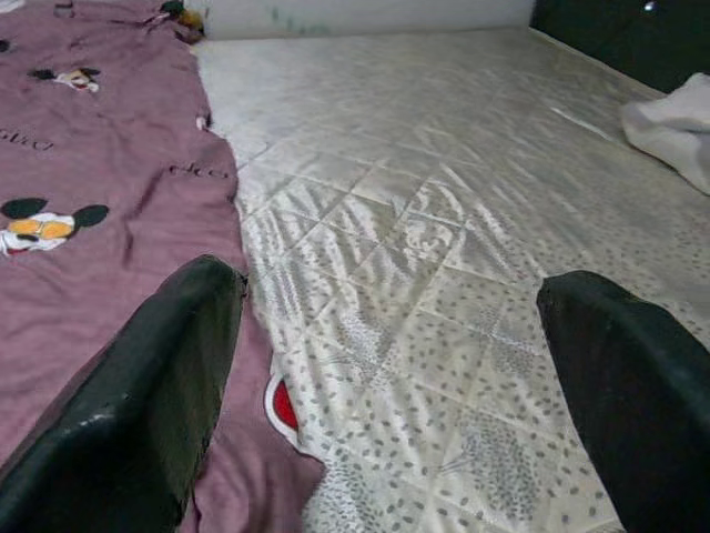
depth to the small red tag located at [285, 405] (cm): 42.8
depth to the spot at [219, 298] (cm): 8.3
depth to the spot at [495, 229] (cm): 68.8
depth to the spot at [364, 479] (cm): 41.1
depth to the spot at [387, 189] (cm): 75.1
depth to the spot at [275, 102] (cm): 97.0
